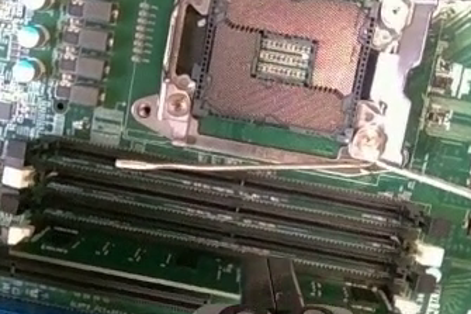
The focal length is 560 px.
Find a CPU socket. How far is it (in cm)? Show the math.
Pixel: (267, 55)
Opposite edges: (169, 38), (405, 77)
Size in pixels = sqrt((405 - 169)^2 + (77 - 38)^2) = 239 px
True size ≈ 8.5 cm
Depth = focal length * true size / size in pixels = 560 * 8.5 / 239 = 19.9 cm
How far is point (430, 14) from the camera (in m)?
0.18
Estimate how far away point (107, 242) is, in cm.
20.1
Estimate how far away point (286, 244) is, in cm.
20.7
